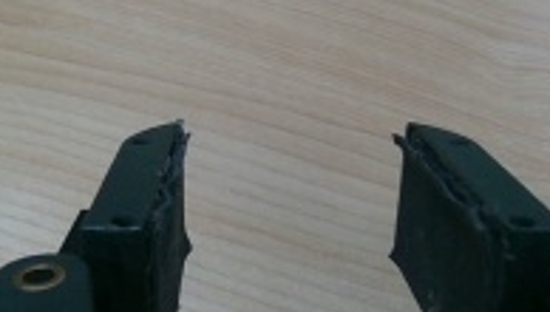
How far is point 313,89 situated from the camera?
21.7 centimetres

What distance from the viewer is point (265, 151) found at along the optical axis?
199 mm

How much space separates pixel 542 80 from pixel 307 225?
0.108 metres

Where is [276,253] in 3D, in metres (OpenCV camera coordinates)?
(0.000, 0.028, 0.176)

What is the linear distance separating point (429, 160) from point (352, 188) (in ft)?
0.314

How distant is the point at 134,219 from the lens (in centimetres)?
7.4

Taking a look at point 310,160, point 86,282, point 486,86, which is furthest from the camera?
point 486,86

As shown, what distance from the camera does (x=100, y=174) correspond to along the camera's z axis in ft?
0.620

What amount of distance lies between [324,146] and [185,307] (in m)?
0.069

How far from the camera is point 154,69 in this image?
0.218 m

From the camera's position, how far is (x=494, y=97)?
219 millimetres

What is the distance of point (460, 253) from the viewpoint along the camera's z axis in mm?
83

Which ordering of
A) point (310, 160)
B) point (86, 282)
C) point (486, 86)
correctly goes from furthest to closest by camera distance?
point (486, 86) > point (310, 160) > point (86, 282)

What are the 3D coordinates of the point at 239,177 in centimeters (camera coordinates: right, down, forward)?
(-1.1, 0.6, 19.2)

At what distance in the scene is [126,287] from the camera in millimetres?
74

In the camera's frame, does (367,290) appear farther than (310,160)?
No

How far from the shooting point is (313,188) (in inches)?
7.52

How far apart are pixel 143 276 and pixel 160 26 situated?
173 mm

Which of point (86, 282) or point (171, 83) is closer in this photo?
point (86, 282)

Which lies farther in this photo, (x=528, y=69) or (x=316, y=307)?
(x=528, y=69)

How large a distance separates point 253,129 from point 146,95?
0.131ft

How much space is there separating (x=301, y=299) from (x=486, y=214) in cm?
9.8

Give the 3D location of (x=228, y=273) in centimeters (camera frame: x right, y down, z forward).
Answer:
(-1.3, 3.2, 17.1)
